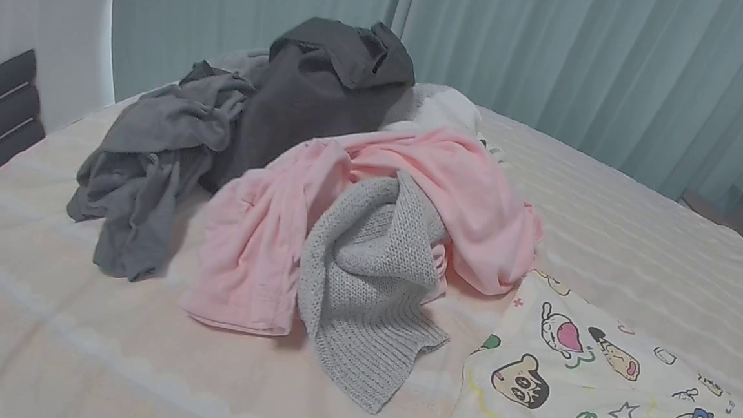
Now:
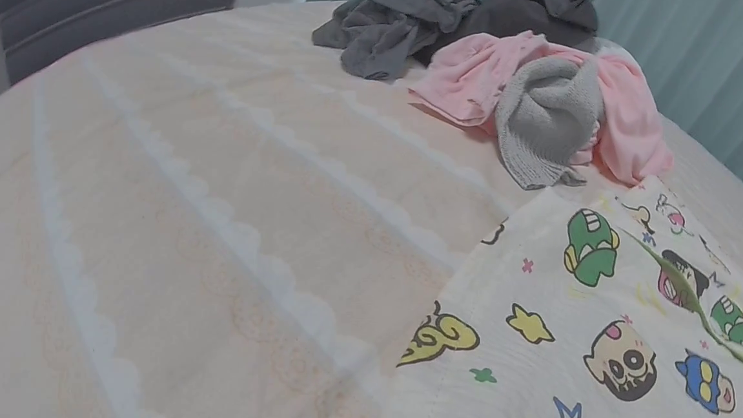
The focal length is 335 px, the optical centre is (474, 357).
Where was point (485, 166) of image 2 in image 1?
[313, 409]
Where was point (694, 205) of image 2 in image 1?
[575, 262]
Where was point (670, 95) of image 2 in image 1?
[510, 91]
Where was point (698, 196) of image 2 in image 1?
[574, 234]
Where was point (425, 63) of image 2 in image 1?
[211, 196]
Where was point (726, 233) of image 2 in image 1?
[614, 273]
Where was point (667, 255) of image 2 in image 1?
out of view
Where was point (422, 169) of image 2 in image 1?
out of view
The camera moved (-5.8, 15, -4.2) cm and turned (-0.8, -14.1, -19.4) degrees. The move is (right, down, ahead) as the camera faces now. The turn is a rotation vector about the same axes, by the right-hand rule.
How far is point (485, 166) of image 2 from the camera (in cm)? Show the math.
In image 1: (313, 409)
Lens distortion: too large to triangulate
Depth ≈ 24.0 cm
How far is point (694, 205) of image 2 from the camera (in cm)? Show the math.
In image 1: (575, 262)
Lens distortion: too large to triangulate
Depth ≈ 40.1 cm
